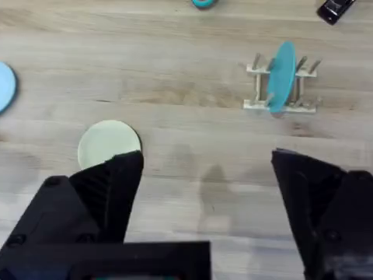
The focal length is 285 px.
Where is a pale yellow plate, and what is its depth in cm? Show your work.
Position in the image: (109, 143)
Endpoints: (77, 150), (134, 131)
Span in the image = √((134 − 77)² + (150 − 131)²) = 60 px
Actual span ≈ 11.1 cm
Distance = focal length × actual span ÷ span in the image = 285 × 11.1 ÷ 60 = 52.7 cm
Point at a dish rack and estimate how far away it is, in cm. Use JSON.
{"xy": [258, 104], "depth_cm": 50.7}
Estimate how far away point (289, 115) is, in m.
0.52
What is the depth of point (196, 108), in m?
0.53
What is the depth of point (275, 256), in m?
0.47
